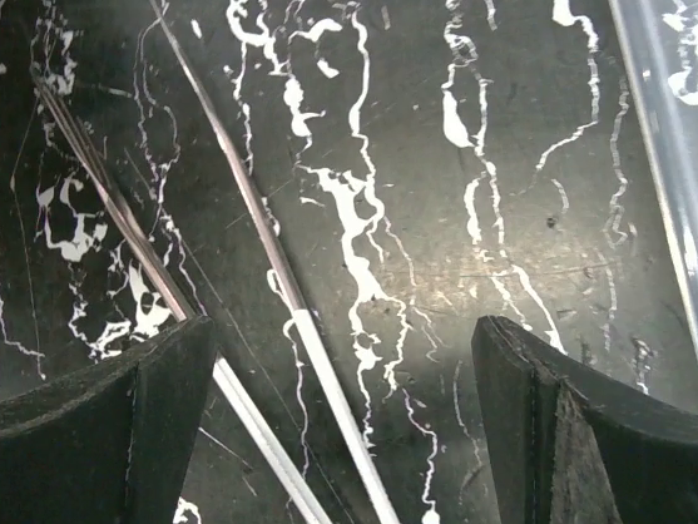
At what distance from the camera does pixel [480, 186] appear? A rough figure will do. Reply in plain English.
Seen from the camera, pixel [480, 186] lies at a depth of 23cm.
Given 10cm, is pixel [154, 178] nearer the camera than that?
No.
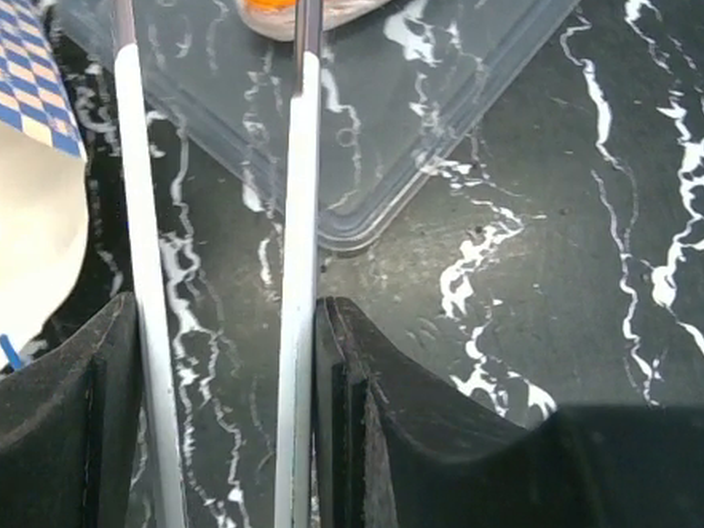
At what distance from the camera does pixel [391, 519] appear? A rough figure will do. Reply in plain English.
Seen from the camera, pixel [391, 519] lies at a depth of 7cm.
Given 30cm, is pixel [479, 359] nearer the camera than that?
No.
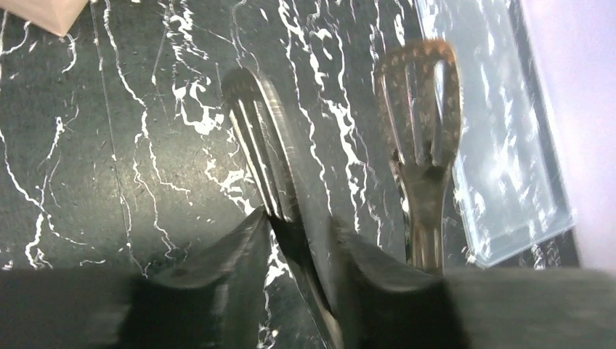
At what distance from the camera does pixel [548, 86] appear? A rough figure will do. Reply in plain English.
Seen from the camera, pixel [548, 86] lies at a depth of 50cm.
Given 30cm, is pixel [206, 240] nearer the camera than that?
Yes.
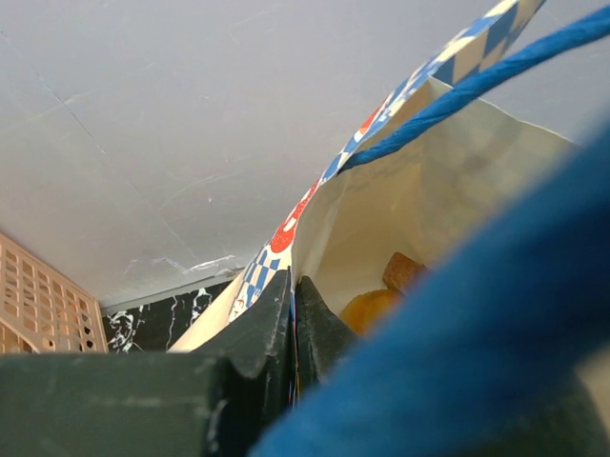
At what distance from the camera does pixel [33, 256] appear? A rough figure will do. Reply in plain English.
Seen from the camera, pixel [33, 256] lies at a depth of 46cm.
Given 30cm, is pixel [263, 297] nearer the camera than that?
Yes.
